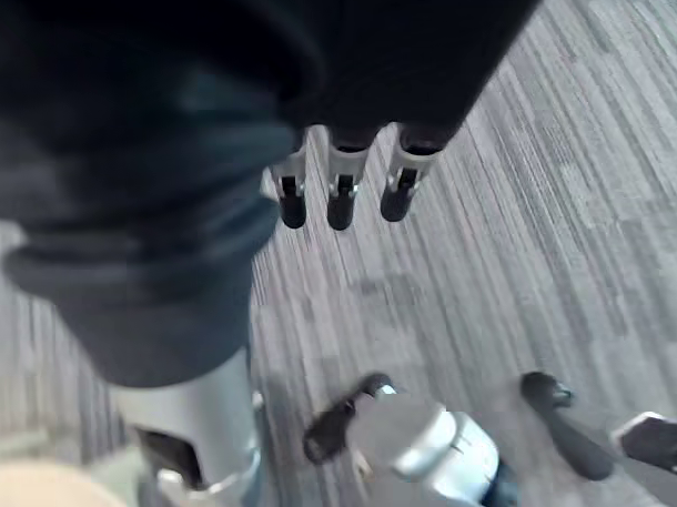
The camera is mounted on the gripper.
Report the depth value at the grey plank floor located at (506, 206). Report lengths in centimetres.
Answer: 66.8 cm
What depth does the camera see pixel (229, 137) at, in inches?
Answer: 2.8 in
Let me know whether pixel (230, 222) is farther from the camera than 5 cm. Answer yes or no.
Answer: yes
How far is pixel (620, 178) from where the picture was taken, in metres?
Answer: 0.676 m
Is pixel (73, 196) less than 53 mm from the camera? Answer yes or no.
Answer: no
